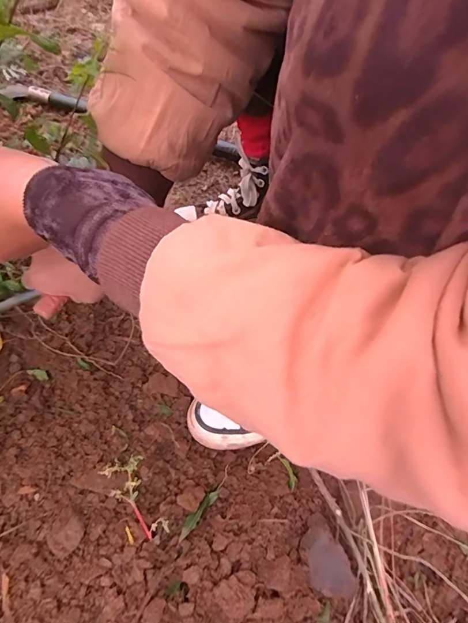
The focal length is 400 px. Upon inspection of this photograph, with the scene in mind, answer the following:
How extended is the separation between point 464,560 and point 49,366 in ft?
1.56

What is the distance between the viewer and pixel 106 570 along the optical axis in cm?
34.0

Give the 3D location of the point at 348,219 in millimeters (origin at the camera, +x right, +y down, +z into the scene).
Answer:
(40, -32, 141)

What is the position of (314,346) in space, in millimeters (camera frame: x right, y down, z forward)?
(27, 12, 134)

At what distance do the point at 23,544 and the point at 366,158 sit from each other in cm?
40.6

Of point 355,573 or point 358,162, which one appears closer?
point 358,162

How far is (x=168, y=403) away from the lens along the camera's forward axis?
45.9 centimetres

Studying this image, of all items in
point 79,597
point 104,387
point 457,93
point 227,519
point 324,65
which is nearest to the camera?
point 457,93

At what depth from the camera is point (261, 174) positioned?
52.1 centimetres

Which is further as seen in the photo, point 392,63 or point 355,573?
point 355,573

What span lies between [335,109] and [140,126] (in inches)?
8.32

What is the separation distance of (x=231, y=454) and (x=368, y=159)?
381 mm

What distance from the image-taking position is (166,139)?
0.29 metres

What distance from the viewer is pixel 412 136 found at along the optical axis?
0.11 metres

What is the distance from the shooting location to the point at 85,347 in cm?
49.6

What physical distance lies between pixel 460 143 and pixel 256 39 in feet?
0.76

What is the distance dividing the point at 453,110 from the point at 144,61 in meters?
0.24

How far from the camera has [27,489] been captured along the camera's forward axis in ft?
1.25

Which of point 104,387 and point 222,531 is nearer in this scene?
point 222,531

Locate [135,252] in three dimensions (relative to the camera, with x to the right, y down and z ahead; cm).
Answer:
(-4.6, -2.8, 18.8)

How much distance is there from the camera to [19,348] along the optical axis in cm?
51.6

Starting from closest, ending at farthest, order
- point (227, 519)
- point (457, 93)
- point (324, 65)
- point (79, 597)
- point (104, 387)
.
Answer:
point (457, 93)
point (324, 65)
point (79, 597)
point (227, 519)
point (104, 387)

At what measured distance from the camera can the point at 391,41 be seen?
0.10 metres
